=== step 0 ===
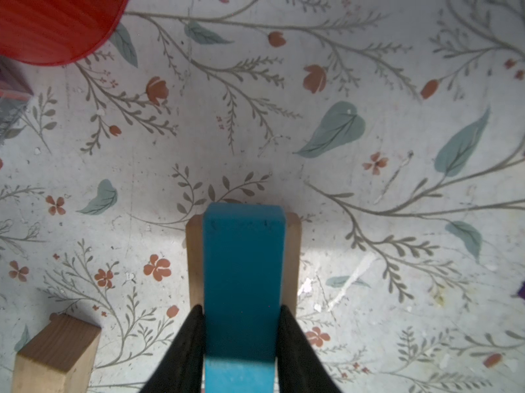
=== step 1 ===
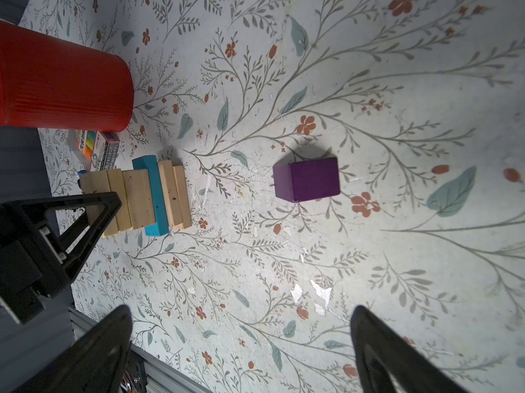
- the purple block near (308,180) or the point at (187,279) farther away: the point at (187,279)
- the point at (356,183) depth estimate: 18.0 centimetres
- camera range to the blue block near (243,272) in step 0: 8.0 centimetres
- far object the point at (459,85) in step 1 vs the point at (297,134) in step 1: the point at (297,134) in step 1
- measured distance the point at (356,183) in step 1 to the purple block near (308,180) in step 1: 3.7 centimetres
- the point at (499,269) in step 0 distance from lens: 13.1 centimetres
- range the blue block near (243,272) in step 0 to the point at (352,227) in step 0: 7.1 centimetres
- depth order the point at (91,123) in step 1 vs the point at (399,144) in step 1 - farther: the point at (91,123) in step 1
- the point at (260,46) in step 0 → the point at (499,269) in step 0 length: 16.6 centimetres
